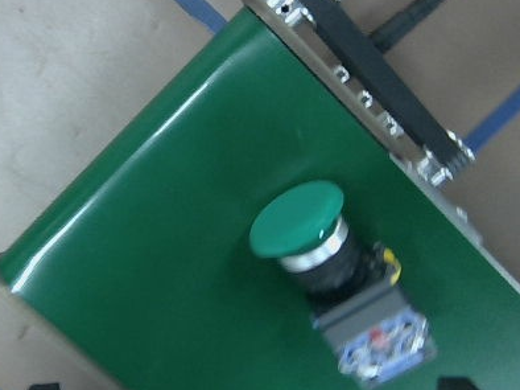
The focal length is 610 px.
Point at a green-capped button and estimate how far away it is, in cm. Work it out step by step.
Location: (300, 218)
Edges: (251, 244), (344, 197)
Span in the image = √((344 − 251)² + (244 − 197)²) = 104 px
Real span ≈ 4.1 cm
Distance from the camera = focal length × real span ÷ span in the image = 610 × 4.1 ÷ 104 = 24.0 cm
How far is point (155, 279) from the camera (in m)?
0.252
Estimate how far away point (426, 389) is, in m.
0.263
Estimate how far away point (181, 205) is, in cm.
24.4
